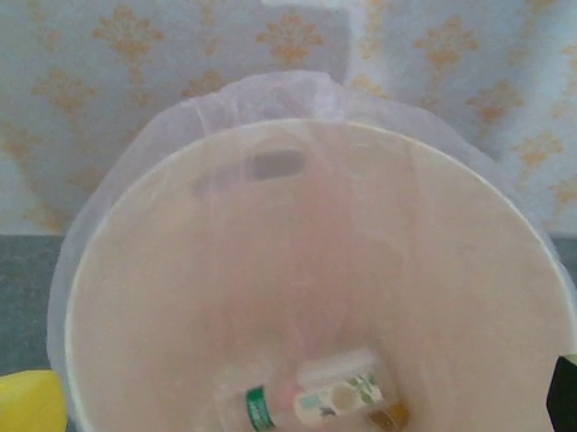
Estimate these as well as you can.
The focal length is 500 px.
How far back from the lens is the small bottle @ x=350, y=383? About 17.4 inches.
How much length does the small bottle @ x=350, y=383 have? About 6.2 inches.
